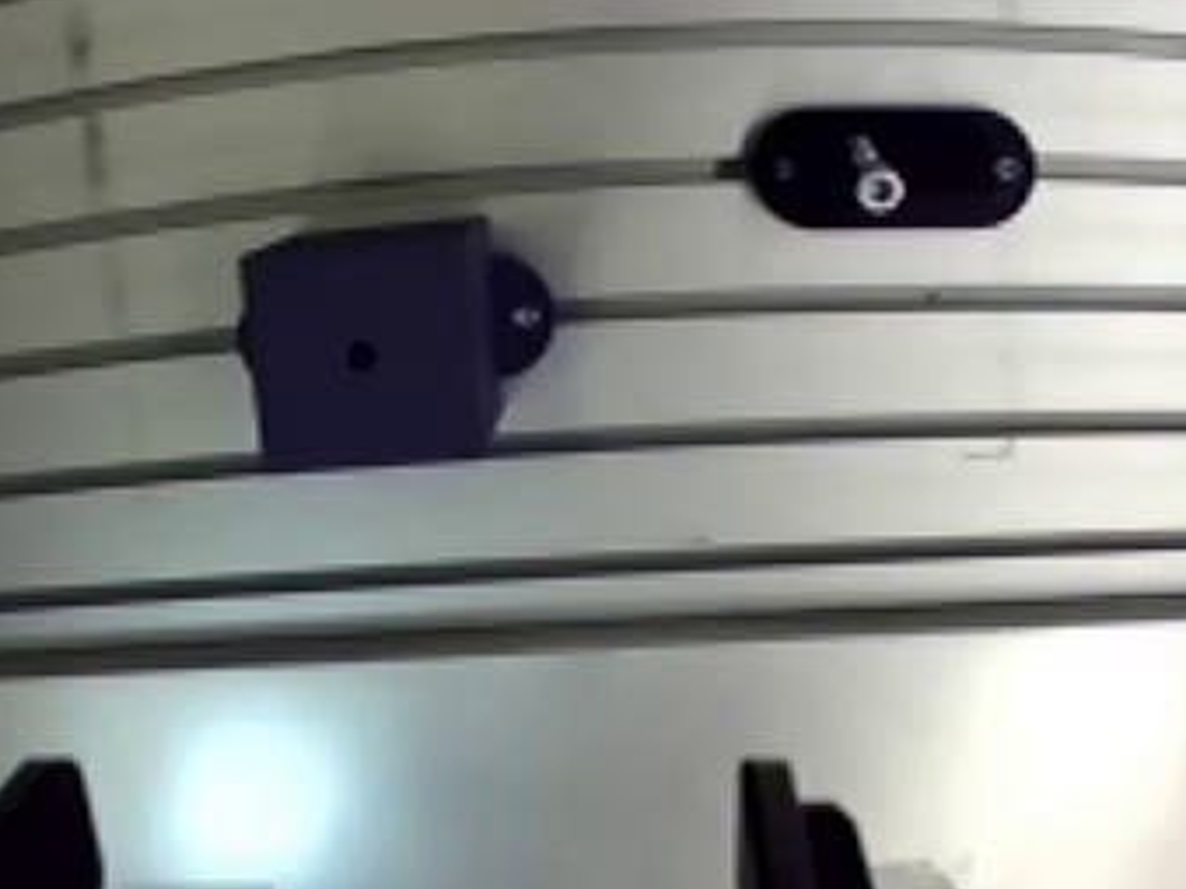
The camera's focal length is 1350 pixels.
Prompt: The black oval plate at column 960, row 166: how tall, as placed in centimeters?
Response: 2.0 cm.

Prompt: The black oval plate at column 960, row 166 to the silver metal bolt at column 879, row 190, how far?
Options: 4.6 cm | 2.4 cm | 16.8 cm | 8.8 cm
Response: 4.6 cm

